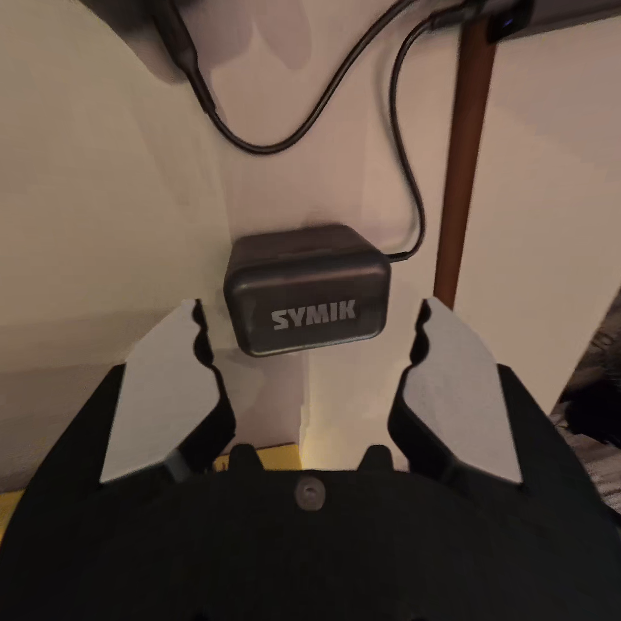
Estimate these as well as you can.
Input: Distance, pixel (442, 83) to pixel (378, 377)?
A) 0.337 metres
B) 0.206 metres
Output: B
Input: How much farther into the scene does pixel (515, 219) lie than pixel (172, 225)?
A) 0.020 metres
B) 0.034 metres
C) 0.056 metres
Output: B
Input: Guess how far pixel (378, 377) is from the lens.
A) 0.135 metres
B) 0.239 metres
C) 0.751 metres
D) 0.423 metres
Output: B
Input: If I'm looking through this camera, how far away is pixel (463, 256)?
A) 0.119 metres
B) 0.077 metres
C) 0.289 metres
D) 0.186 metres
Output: D
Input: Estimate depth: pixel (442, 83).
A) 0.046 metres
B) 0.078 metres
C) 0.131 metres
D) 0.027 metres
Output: C
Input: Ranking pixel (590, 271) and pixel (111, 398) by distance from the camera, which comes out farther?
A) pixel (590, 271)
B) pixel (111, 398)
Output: A
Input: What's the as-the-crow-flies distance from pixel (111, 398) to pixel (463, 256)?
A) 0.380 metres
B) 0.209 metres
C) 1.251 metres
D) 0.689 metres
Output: B
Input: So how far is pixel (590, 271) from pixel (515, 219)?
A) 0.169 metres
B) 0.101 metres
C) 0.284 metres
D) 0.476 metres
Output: B
